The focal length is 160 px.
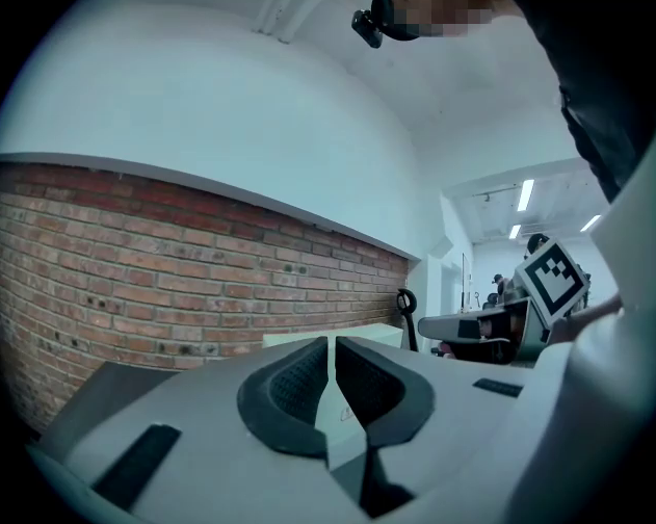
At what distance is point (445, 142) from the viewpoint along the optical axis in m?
1.22

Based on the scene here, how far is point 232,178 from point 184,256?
320 millimetres

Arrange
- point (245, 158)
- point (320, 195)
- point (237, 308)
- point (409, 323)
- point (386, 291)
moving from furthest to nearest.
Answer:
point (386, 291) > point (409, 323) > point (320, 195) > point (237, 308) > point (245, 158)

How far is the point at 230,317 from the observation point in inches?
20.73

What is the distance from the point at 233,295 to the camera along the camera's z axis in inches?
21.37

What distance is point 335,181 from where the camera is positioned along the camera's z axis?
27.49 inches

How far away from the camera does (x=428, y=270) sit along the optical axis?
1232 mm

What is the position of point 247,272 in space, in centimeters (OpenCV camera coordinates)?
(-31.6, 4.4, 58.2)

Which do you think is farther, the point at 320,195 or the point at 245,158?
the point at 320,195

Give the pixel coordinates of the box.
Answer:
[376,333]

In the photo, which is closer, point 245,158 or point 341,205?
point 245,158

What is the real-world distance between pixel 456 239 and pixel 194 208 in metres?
3.49

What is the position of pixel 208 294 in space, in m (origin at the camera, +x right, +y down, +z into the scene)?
(-0.435, 0.120, 0.487)

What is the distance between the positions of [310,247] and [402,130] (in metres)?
1.88

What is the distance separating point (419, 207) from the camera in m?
1.33

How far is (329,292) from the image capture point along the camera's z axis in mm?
814

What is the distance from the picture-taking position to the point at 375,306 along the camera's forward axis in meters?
1.05

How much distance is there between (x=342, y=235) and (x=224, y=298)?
2.199 feet
